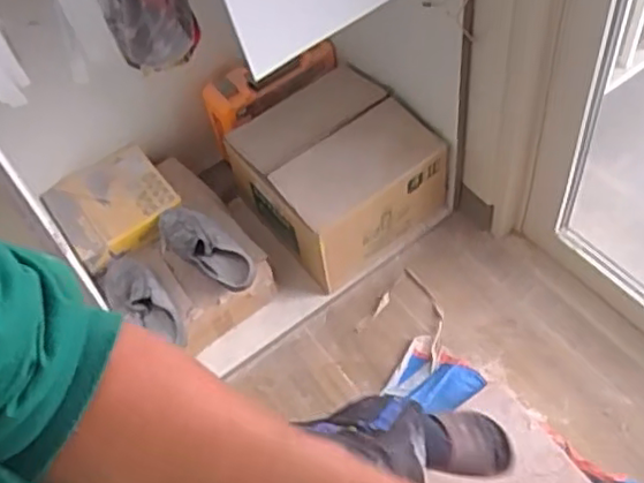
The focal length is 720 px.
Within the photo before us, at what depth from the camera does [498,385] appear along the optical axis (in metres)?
1.44

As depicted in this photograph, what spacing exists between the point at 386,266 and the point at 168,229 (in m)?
0.47

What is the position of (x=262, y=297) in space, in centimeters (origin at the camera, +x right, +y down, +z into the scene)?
(-12.2, 11.2, 149.0)

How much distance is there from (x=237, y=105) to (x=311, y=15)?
630 mm

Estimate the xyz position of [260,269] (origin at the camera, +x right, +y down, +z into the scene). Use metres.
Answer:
(-0.125, 0.054, 1.484)

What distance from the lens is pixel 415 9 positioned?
4.263ft

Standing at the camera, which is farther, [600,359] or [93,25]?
[600,359]

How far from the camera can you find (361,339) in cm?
151.4

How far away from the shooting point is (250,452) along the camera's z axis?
1.196 feet

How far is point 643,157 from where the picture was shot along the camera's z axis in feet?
5.61

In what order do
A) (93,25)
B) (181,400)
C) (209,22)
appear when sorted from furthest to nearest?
(209,22) → (93,25) → (181,400)

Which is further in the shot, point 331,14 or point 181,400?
point 331,14

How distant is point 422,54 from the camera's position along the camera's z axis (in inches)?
54.56

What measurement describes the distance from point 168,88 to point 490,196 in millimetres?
754

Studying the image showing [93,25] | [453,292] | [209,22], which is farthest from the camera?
[453,292]

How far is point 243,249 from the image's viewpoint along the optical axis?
1464 mm

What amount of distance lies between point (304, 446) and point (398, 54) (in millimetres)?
1178

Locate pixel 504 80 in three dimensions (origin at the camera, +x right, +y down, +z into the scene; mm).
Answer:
(360, -320, 1385)

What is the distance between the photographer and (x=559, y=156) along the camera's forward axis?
1458mm

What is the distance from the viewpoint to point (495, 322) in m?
1.52

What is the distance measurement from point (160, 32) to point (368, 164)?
1.812 ft

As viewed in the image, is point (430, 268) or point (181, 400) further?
point (430, 268)

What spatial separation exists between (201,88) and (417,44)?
497 mm
